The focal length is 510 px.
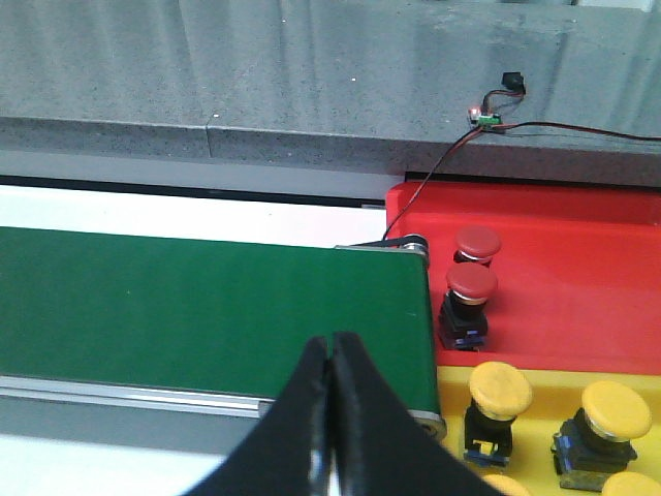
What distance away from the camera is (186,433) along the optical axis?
14.58 inches

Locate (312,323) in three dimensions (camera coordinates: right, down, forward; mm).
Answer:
(-11, 63, 362)

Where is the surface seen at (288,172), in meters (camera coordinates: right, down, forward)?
(-0.044, -0.073, 0.584)

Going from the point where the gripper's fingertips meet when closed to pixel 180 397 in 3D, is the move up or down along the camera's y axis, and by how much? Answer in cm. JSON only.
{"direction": "down", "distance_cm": 6.8}

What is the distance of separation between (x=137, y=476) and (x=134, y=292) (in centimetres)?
12.6

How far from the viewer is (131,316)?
0.36m

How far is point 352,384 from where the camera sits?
8.9cm

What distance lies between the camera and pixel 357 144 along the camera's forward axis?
541 millimetres

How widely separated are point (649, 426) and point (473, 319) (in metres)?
0.14

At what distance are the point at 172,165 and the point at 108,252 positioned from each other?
0.20 m

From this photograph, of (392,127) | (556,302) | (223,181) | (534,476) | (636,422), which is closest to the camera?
(636,422)

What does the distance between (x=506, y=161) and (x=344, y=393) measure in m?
0.49

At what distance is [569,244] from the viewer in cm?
54.2

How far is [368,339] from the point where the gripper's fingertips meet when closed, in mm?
239

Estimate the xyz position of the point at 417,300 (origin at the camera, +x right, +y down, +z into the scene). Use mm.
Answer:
(68, 48, 382)

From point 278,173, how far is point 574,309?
13.27 inches

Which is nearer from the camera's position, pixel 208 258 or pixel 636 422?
pixel 636 422

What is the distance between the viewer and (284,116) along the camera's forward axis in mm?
572

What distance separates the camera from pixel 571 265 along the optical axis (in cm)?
51.7

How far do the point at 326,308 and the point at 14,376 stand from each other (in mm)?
207

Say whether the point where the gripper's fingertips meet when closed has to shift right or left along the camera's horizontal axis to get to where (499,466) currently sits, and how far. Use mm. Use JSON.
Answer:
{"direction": "right", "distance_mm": 109}

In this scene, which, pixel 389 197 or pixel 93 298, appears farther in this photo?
pixel 389 197

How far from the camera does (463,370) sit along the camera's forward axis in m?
0.38

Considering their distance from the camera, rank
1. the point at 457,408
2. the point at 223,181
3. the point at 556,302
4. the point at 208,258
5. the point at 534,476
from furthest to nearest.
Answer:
the point at 223,181 > the point at 556,302 > the point at 208,258 > the point at 457,408 > the point at 534,476

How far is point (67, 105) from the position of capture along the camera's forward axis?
587mm

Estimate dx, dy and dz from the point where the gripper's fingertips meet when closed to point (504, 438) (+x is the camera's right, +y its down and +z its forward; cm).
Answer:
(10.9, 9.6, 20.8)

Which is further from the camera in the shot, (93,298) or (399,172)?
(399,172)
